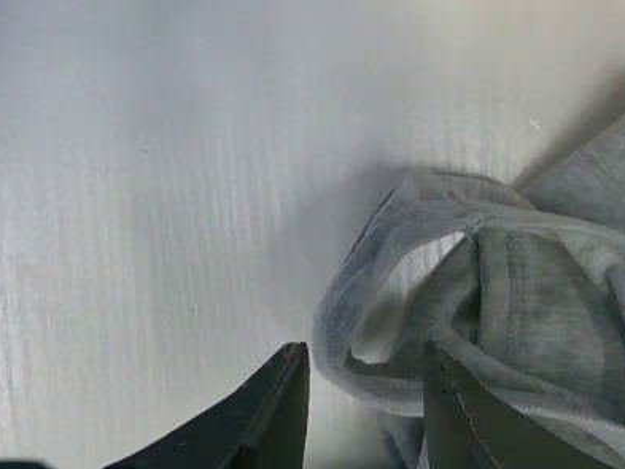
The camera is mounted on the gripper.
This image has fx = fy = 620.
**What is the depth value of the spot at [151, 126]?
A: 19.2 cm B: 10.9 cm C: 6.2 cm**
A

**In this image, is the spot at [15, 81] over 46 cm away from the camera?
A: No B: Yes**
A

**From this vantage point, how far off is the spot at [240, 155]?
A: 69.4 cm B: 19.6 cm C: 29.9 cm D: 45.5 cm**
B

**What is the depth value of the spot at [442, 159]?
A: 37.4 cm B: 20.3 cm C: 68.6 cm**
B

